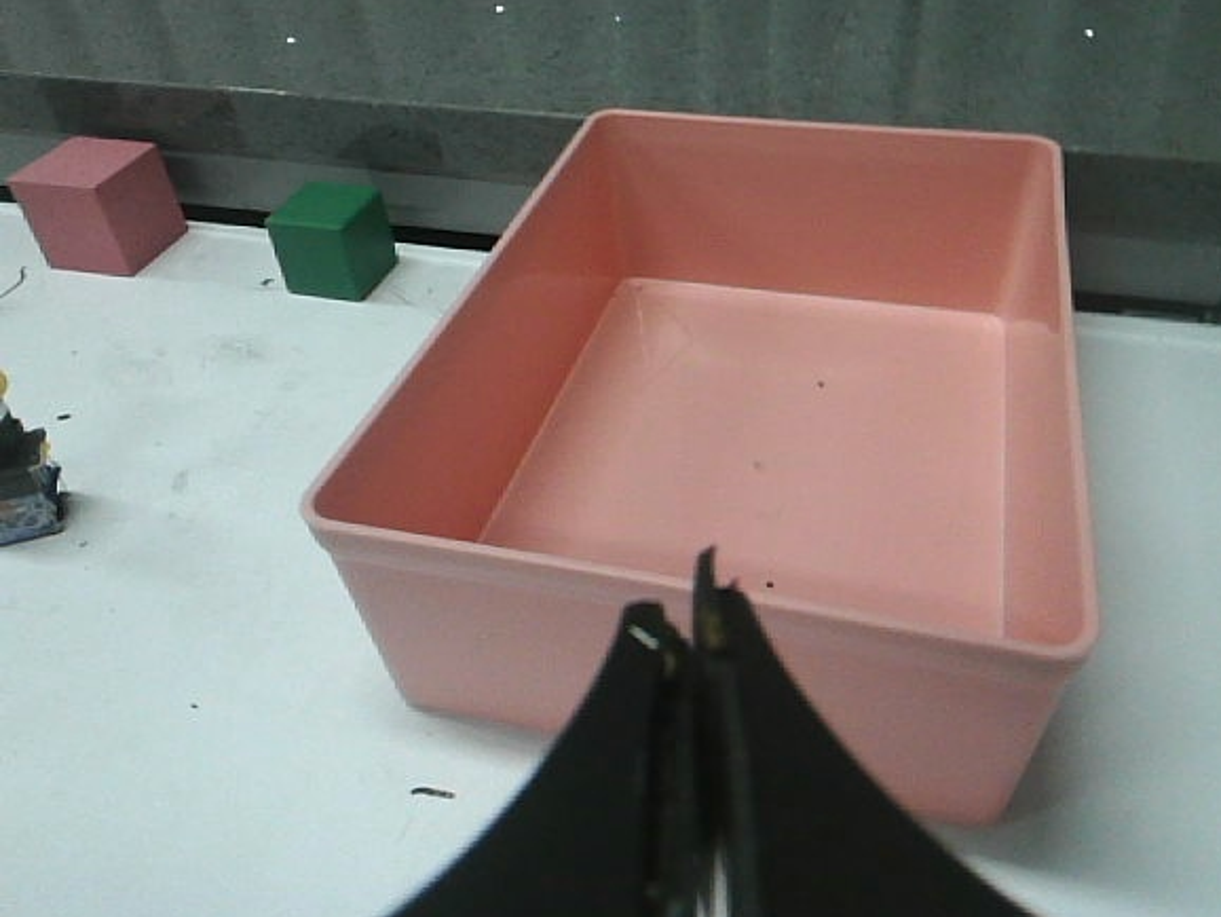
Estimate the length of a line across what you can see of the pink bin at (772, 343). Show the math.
True size ≈ 23.9 cm
Edges: (351, 439), (1085, 484)
Size in the image = sqrt((1085 - 351)^2 + (484 - 439)^2) = 735 px
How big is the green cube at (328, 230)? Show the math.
True size ≈ 7.1 cm
Edges: (317, 183), (346, 298)
Size in the image = sqrt((346 - 317)^2 + (298 - 183)^2) = 119 px
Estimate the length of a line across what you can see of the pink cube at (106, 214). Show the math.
True size ≈ 9.1 cm
Edges: (70, 140), (135, 271)
Size in the image = sqrt((135 - 70)^2 + (271 - 140)^2) = 146 px
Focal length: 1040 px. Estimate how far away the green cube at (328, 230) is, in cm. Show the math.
Distance from the camera = focal length * true size / size in the image = 1040 * 7.1 / 119 = 62.1 cm
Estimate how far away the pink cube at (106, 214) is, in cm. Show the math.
Distance from the camera = focal length * true size / size in the image = 1040 * 9.1 / 146 = 64.8 cm
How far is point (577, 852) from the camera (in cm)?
6.9
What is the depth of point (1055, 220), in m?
0.457
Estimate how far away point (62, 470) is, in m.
0.502
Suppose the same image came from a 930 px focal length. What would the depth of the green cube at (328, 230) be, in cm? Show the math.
Distance from the camera = focal length * true size / size in the image = 930 * 7.1 / 119 = 55.5 cm
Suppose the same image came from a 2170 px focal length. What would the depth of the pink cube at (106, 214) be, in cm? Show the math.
Distance from the camera = focal length * true size / size in the image = 2170 * 9.1 / 146 = 135.3 cm
